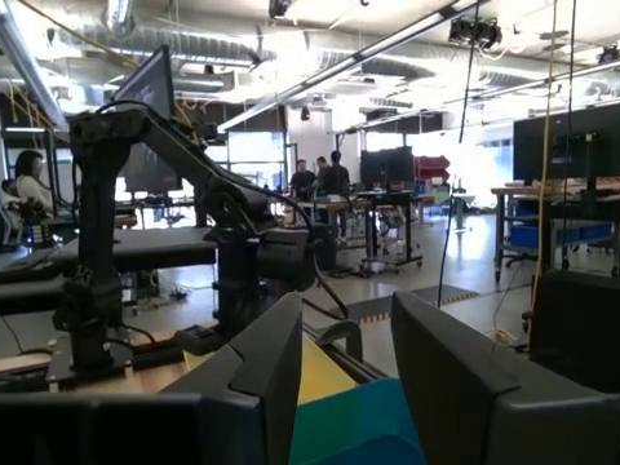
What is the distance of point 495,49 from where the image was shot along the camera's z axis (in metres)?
5.138

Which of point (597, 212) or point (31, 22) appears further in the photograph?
point (31, 22)

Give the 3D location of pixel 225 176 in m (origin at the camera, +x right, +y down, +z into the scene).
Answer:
(-0.113, -0.075, 0.559)

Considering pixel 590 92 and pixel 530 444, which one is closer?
pixel 530 444

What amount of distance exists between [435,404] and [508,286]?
4.345 metres

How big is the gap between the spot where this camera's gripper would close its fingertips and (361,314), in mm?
3474

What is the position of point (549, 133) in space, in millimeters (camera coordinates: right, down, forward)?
(1440, -593, 2492)

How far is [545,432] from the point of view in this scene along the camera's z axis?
0.161 ft

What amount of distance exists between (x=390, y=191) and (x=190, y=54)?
2560 mm

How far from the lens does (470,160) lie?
543.4 centimetres

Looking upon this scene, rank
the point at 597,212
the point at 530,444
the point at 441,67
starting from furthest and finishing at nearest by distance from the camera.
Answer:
1. the point at 441,67
2. the point at 597,212
3. the point at 530,444

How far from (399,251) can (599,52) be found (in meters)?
3.484

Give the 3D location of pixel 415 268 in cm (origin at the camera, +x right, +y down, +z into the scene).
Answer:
(123.9, 42.0, 491.7)

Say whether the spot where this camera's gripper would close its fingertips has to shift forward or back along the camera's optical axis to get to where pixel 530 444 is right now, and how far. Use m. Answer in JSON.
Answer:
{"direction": "back", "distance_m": 0.057}

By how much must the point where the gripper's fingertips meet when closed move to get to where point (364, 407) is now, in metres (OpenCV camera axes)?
(0.054, 0.187, 0.381)

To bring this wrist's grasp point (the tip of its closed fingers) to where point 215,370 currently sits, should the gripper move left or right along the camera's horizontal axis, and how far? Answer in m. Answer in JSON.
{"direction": "left", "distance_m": 0.026}

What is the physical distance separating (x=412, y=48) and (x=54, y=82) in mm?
4022

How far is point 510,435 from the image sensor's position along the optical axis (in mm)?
56

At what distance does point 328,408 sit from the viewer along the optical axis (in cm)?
46.9

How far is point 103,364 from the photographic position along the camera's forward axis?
0.683 metres

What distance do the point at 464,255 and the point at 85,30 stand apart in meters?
4.612

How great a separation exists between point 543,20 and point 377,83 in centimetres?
196.0

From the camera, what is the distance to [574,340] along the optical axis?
2.170 m

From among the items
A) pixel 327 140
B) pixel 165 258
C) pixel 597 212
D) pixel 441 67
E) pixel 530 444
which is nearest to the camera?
pixel 530 444

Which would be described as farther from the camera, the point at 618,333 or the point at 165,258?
the point at 618,333

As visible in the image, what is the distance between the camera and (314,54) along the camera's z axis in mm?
4611

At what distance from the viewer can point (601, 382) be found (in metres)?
2.099
